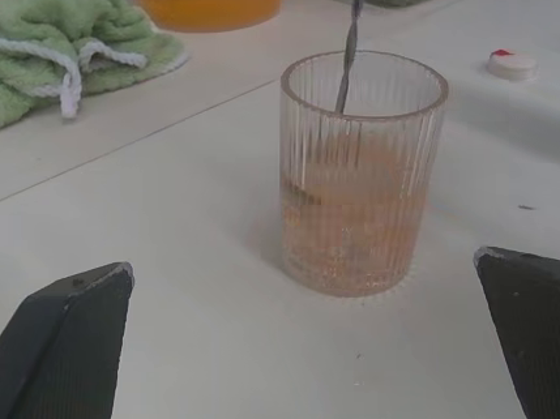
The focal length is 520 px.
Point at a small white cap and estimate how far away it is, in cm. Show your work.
Pixel: (512, 65)
Edges: (488, 60), (536, 72)
Span in pixels = √((536 − 488)² + (72 − 60)²) = 49 px
Actual span ≈ 4.0 cm
Depth = focal length × actual span / span in pixels = 520 × 4.0 / 49 = 42.4 cm
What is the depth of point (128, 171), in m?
0.34
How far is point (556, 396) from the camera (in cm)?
7.6
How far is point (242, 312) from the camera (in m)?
0.24
